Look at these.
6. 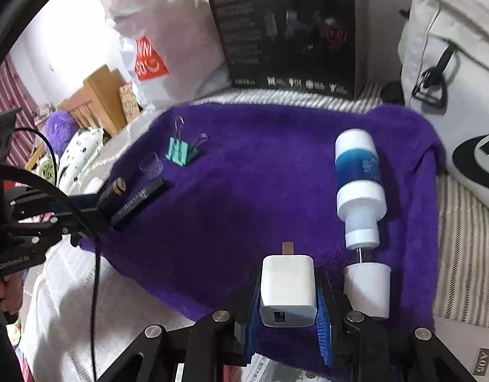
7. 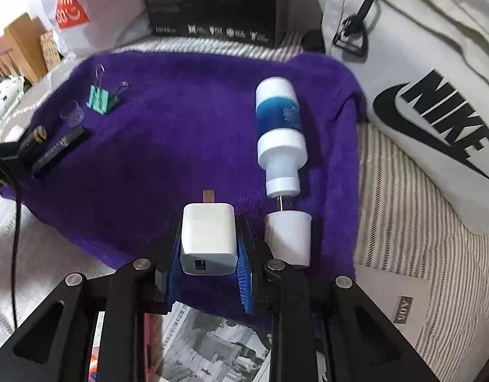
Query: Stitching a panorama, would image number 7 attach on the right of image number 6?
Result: yes
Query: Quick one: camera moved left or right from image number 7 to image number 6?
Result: left
